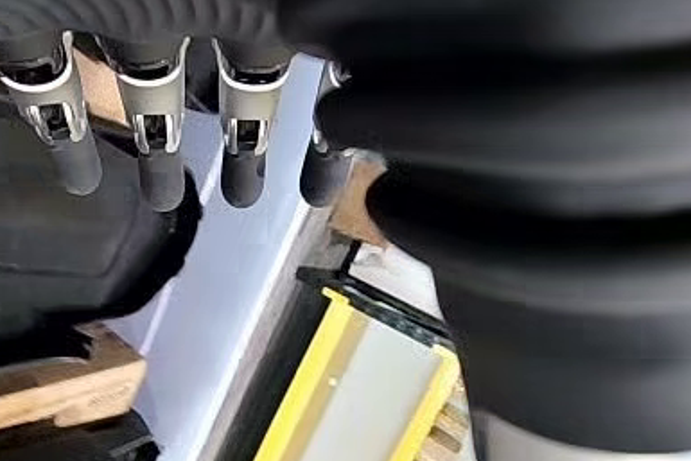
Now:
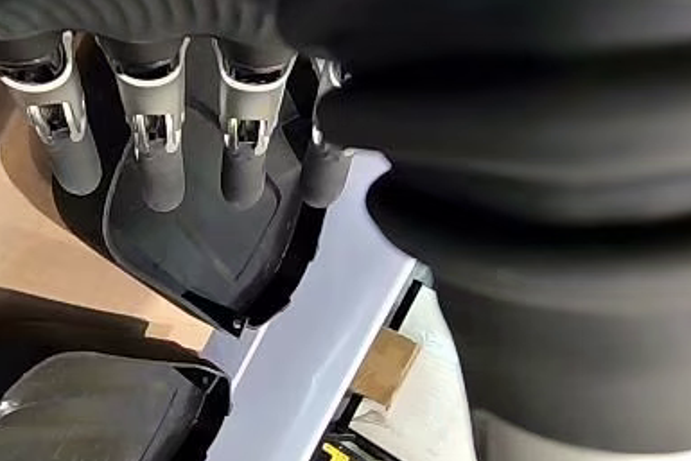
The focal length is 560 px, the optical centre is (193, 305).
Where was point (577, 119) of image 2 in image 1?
on the gripper
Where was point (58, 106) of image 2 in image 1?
on the gripper
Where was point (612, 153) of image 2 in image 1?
on the gripper
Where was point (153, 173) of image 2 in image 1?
on the gripper
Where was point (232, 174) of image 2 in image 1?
on the gripper
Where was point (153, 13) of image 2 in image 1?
on the gripper
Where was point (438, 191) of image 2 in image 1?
on the gripper
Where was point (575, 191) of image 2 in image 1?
on the gripper
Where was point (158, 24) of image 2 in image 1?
on the gripper
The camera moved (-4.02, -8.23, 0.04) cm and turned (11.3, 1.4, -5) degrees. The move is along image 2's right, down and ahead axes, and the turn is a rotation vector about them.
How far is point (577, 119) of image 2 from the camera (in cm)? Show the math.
In image 1: it moves with the camera, so can't triangulate
Depth by eye ≈ 4.5 cm
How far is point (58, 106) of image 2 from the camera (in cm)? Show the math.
In image 1: it moves with the camera, so can't triangulate
Depth by eye ≈ 13.3 cm
